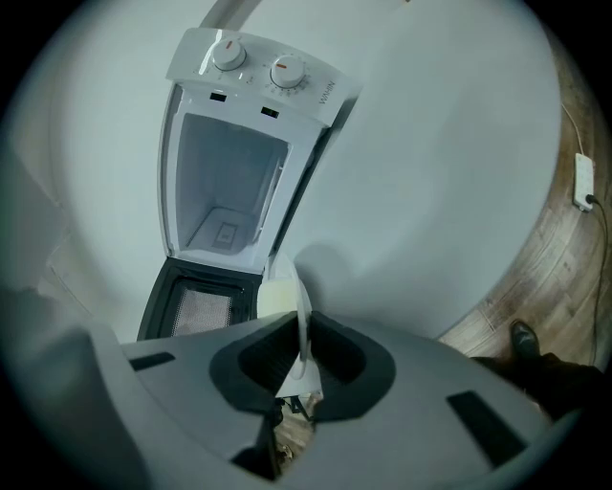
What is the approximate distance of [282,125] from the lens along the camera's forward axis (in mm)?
175

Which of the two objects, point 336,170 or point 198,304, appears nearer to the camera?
point 336,170

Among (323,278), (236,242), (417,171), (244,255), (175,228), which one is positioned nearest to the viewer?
(417,171)

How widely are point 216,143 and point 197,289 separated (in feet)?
1.285

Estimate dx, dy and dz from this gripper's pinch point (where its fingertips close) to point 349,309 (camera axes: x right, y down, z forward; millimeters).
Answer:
(46, 7, 15)

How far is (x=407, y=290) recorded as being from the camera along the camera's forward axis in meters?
0.079

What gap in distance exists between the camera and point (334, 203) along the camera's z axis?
0.170 meters

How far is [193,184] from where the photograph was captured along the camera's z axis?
287 mm

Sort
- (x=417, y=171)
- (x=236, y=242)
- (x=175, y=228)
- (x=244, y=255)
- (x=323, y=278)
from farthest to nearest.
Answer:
(x=236, y=242) > (x=244, y=255) > (x=175, y=228) > (x=323, y=278) > (x=417, y=171)

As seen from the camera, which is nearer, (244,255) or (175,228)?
(175,228)

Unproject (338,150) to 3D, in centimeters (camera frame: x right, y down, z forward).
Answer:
(4.5, -12.6, 17.4)

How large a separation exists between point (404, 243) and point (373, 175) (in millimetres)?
70

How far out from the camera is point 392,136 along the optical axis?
0.325 feet

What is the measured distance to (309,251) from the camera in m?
0.208

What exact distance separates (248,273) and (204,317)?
0.139 meters

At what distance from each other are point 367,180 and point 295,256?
0.169m

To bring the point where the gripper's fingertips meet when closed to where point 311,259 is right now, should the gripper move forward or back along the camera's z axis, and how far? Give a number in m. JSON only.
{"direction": "forward", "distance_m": 0.092}

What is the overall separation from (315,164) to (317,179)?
1.67 inches

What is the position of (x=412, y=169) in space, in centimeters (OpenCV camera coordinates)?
(7.7, -5.3, 8.4)

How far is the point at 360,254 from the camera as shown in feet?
0.403

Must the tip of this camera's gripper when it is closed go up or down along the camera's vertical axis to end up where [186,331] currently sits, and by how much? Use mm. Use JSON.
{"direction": "down", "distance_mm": 114}

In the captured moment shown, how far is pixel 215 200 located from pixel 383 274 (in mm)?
556

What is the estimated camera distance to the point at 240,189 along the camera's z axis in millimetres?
474

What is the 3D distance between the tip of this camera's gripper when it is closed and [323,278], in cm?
6.6

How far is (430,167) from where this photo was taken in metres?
0.071

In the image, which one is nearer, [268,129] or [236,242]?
[268,129]

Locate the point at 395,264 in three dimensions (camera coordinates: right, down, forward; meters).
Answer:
(0.062, 0.015, 0.091)
